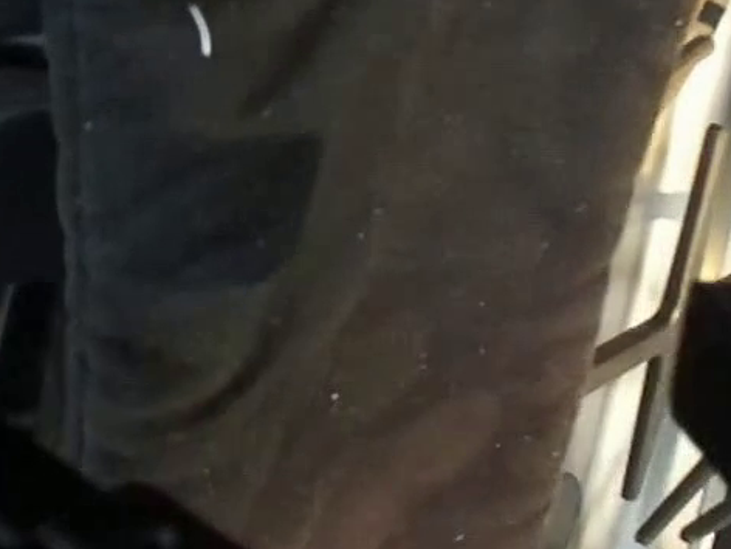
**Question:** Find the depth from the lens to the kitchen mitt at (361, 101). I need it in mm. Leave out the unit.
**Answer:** 194

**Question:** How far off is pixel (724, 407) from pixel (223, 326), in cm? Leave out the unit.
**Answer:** 7.2

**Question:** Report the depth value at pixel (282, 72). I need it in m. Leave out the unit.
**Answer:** 0.175

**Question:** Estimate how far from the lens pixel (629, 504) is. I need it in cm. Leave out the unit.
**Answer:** 49.2

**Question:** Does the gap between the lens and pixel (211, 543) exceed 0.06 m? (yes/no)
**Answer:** yes

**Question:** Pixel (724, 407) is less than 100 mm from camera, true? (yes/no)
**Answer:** no

